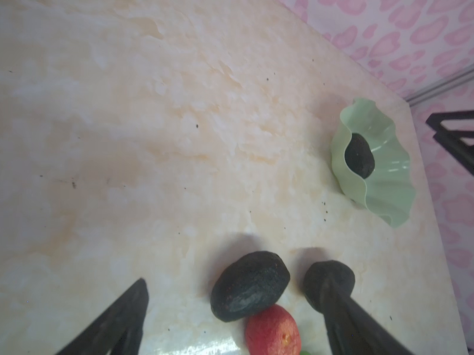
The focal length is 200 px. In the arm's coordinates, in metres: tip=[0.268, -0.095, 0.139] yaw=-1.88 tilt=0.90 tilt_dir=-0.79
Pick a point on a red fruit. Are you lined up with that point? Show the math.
Red fruit: at (270, 334)
Going straight down, the gripper lands at: (165, 267)
Error right in the image ≈ 0.100 m
Error up in the image ≈ -0.061 m
Image right, in the arm's axes = (cos(yaw), sin(yaw)) = (cos(-1.88), sin(-1.88)) = (-0.304, -0.953)
Image up, in the arm's axes = (-sin(yaw), cos(yaw)) = (0.953, -0.304)
Move = error right × image right + error up × image up = 0.100 × (-0.304, -0.953) + (-0.061) × (0.953, -0.304) = (-0.089, -0.077) m
New position = tip + move = (0.268, -0.095) + (-0.089, -0.077) = (0.179, -0.172) m
Distance to move = √((-0.089)² + (-0.077)²) = 0.118 m
Lined up (within 0.02 m)? 0.118 ≥ 0.02, so no
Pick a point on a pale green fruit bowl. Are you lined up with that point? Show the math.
Pale green fruit bowl: at (385, 193)
Going straight down, the gripper lands at: (165, 267)
Error right in the image ≈ 0.382 m
Error up in the image ≈ 0.104 m
Image right, in the arm's axes = (cos(yaw), sin(yaw)) = (cos(-1.88), sin(-1.88)) = (-0.304, -0.953)
Image up, in the arm's axes = (-sin(yaw), cos(yaw)) = (0.953, -0.304)
Move = error right × image right + error up × image up = 0.382 × (-0.304, -0.953) + 0.104 × (0.953, -0.304) = (-0.017, -0.396) m
New position = tip + move = (0.268, -0.095) + (-0.017, -0.396) = (0.251, -0.491) m
Distance to move = √((-0.017)² + (-0.396)²) = 0.396 m
Lined up (within 0.02 m)? 0.396 ≥ 0.02, so no
